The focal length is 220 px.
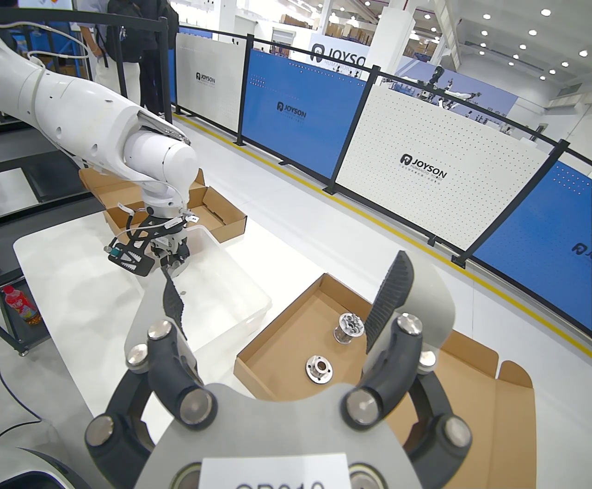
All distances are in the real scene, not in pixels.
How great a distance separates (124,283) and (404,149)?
6.435ft

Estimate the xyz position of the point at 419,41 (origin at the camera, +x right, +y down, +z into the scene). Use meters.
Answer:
(2.417, -3.806, 3.730)

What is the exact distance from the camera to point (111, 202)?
24.58 inches

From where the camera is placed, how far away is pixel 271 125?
2.379 meters

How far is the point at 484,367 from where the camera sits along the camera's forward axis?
1.459 ft

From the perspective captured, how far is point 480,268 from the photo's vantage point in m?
1.840

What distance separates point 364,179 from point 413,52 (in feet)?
12.744

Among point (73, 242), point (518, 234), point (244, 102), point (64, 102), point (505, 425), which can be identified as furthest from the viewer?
point (244, 102)

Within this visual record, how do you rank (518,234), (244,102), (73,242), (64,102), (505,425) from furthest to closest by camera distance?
(244,102), (518,234), (73,242), (505,425), (64,102)

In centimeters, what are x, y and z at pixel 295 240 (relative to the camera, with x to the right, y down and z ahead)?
(4.3, -3.8, 166.3)

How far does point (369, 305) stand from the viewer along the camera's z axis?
21.24 inches

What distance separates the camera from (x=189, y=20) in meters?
3.502

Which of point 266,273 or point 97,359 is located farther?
point 266,273

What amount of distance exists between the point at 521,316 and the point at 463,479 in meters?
1.893

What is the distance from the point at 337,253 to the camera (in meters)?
1.635

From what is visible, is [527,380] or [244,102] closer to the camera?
[527,380]

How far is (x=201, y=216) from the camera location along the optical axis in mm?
733

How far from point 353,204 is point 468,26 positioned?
4340mm

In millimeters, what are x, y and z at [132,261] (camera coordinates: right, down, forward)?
(-258, 25, 367)

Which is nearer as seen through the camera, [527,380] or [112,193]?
[527,380]

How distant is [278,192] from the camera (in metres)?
2.114

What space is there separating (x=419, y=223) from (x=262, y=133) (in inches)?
73.87

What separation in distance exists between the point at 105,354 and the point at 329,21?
533.6cm
